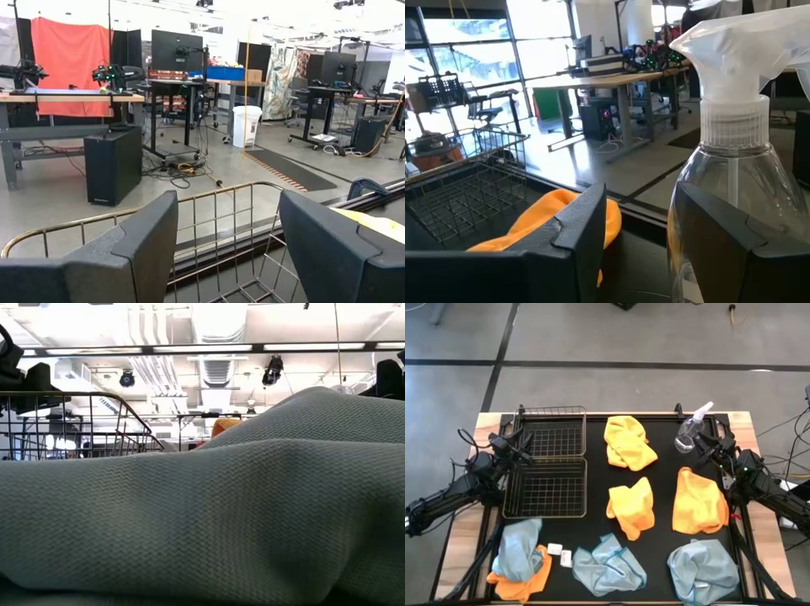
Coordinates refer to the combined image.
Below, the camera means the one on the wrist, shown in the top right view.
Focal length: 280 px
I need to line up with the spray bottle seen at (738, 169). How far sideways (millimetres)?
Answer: 47 millimetres right
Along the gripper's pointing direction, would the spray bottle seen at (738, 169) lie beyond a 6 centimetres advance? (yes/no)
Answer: No
